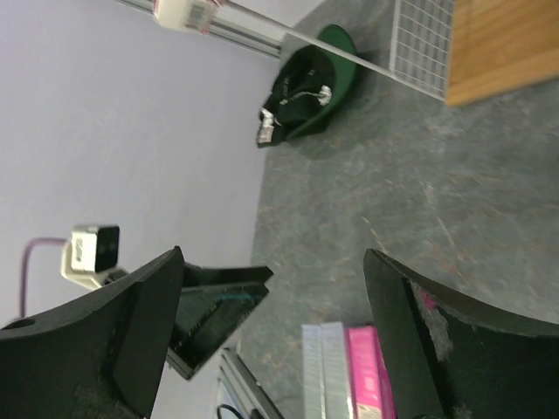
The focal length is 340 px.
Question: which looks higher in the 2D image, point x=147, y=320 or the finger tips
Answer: In the 2D image, the finger tips appear higher than point x=147, y=320.

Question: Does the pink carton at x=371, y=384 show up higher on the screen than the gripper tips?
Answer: No.

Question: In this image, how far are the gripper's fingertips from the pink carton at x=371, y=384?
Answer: 26.1 centimetres from the fingertips.

